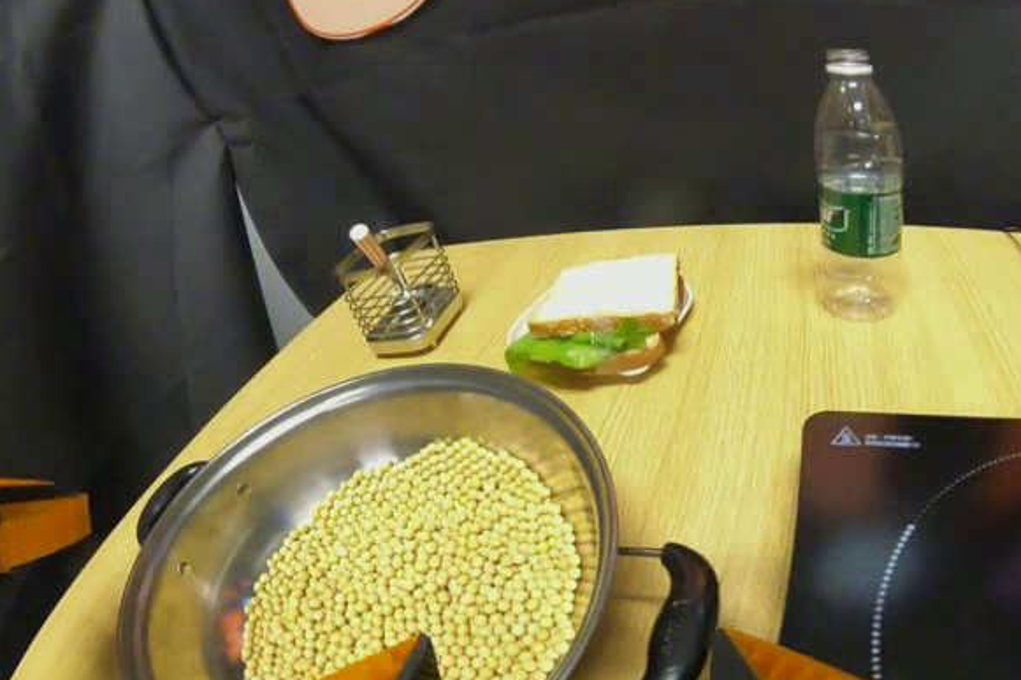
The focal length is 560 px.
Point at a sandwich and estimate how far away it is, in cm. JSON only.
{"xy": [603, 320], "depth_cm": 37.6}
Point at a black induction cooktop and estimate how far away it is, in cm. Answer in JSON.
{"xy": [986, 587], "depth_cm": 15.7}
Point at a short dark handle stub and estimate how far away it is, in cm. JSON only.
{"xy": [680, 636], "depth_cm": 16.9}
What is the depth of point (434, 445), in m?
0.32
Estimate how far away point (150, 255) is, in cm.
59.9
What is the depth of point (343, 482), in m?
0.32
